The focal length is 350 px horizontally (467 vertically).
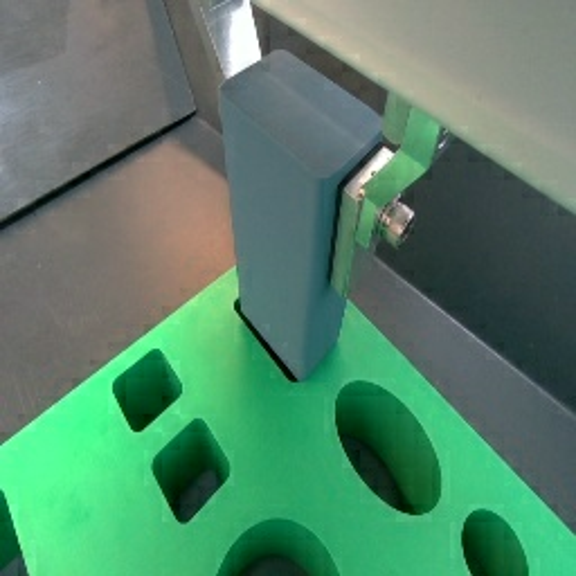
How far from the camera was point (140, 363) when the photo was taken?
7.16 inches

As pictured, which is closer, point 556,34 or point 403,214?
point 556,34

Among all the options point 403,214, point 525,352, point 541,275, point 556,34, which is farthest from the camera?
point 525,352

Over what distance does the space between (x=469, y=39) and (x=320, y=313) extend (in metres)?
0.103

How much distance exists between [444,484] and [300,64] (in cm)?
14.8

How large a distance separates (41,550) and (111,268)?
16.9 cm

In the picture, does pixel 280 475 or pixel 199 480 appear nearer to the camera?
pixel 280 475

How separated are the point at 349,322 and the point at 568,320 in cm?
14.5

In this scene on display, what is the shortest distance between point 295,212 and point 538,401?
222 mm

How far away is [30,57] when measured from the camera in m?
0.306

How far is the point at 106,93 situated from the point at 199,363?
0.869ft

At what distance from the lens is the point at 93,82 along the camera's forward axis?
1.091 ft

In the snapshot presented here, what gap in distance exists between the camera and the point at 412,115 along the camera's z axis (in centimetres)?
9.5

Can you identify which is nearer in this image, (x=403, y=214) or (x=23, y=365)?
(x=403, y=214)

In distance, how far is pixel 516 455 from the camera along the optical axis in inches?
8.58

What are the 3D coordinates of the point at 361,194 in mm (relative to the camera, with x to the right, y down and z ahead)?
(25, -22, 109)

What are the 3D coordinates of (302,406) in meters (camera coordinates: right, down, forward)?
(0.010, 0.044, 0.173)

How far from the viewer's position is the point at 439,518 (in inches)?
5.90

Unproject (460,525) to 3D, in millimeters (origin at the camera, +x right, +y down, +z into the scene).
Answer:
(76, 76, 149)

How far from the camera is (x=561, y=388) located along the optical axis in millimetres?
235

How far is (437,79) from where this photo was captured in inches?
2.68

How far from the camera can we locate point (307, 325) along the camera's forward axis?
153 mm

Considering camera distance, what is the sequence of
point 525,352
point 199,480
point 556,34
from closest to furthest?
point 556,34 → point 199,480 → point 525,352
